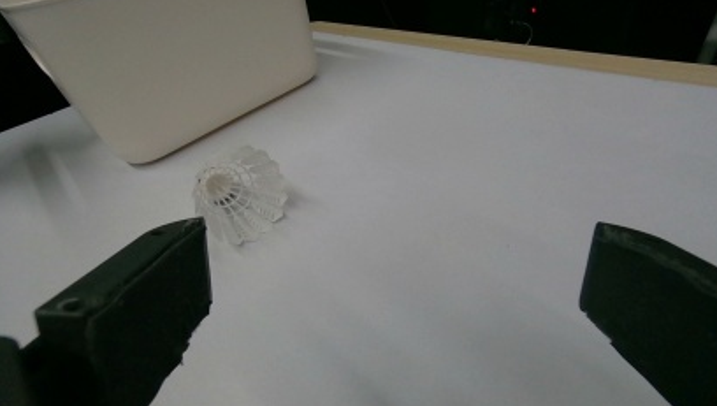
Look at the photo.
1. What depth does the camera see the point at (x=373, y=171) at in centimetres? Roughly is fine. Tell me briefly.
Roughly 30 centimeters.
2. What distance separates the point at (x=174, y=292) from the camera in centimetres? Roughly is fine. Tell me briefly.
Estimated at 8 centimeters.
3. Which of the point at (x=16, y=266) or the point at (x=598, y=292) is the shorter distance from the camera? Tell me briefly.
Closer: the point at (x=598, y=292)
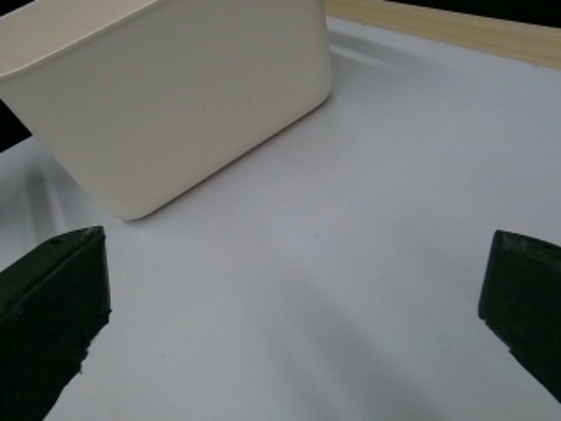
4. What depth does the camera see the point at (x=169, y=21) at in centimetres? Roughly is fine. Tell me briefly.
Roughly 24 centimeters.
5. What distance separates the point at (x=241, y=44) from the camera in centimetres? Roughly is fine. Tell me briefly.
Estimated at 27 centimeters.
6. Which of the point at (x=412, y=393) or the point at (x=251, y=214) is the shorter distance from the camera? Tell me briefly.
Closer: the point at (x=412, y=393)
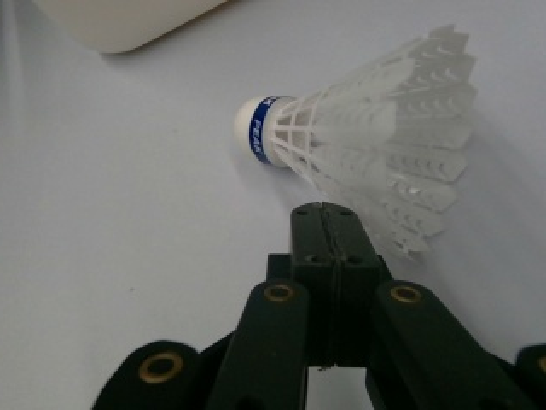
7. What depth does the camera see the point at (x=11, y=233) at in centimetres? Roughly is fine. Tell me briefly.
Roughly 17 centimeters.
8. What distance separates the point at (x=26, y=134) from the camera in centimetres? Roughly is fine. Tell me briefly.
Estimated at 20 centimeters.
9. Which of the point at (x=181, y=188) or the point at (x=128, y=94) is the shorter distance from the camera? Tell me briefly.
Closer: the point at (x=181, y=188)
